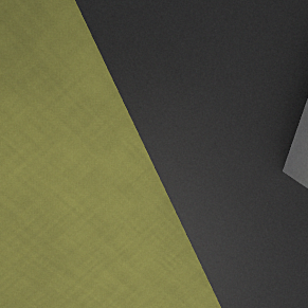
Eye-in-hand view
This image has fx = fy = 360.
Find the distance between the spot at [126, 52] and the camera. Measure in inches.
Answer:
6.3
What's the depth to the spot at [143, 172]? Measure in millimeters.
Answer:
178
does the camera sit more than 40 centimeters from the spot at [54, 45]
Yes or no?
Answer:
no
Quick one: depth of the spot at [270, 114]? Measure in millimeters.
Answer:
180
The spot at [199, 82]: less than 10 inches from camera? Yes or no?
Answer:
yes
